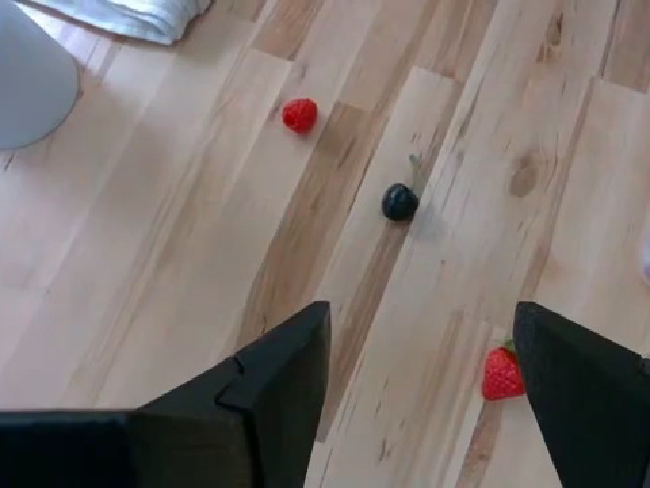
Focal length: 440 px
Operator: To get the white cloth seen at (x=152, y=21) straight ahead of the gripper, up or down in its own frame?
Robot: Move the gripper up.
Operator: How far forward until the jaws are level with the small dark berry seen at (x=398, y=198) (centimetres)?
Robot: Roughly 19.7 cm ahead of the tips.
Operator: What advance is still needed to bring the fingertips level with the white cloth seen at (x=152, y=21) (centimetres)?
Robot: Something like 26.9 cm.
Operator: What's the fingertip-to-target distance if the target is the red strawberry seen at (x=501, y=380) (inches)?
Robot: It's 7.2 in.
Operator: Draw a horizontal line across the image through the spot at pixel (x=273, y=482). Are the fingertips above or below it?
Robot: The fingertips appear above the spot at pixel (x=273, y=482) in the image.
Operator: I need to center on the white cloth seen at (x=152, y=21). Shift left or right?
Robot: From what I can see, left.
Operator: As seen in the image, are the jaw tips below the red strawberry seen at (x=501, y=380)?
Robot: No.
